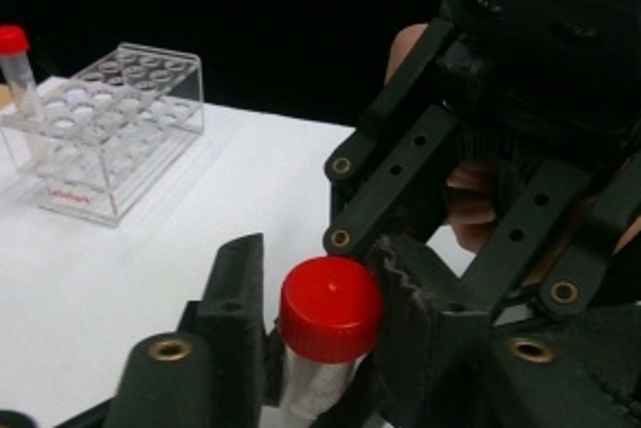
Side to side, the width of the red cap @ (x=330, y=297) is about 1.9 cm.
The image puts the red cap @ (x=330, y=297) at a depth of 9.0 cm.
